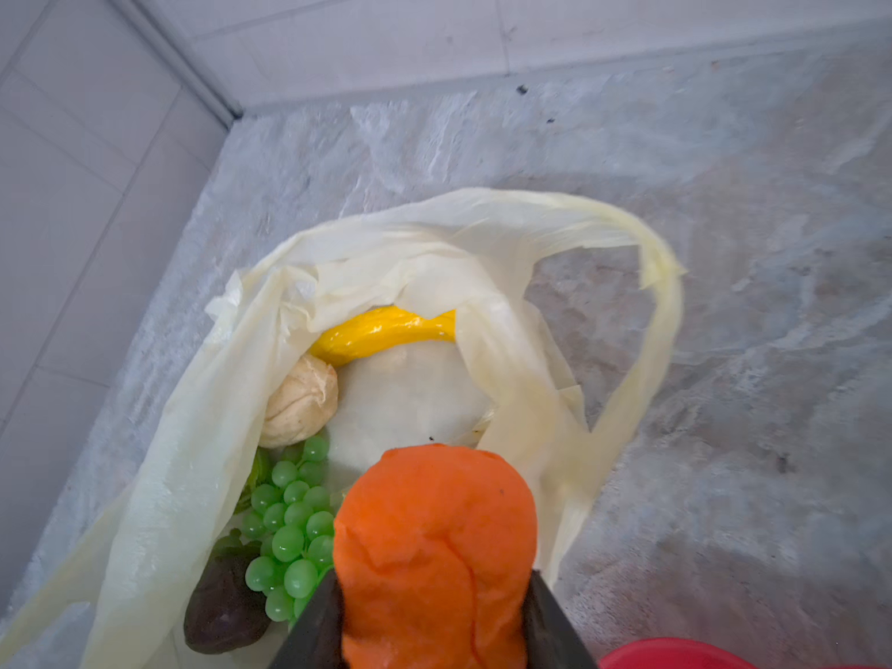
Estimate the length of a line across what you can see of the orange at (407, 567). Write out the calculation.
Actual span ~ 4.0 cm
Opposite edges: (335, 567), (530, 567)
Apparent span = 530 - 335 = 195 px
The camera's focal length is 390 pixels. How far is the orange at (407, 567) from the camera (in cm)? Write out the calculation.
Depth = focal length * actual span / apparent span = 390 * 4.0 / 195 = 8.0 cm
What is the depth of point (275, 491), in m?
0.29
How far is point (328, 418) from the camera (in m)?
0.30
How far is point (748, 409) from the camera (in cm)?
21.8
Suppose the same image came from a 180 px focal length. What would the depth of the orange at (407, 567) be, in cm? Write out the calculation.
Depth = focal length * actual span / apparent span = 180 * 4.0 / 195 = 3.7 cm
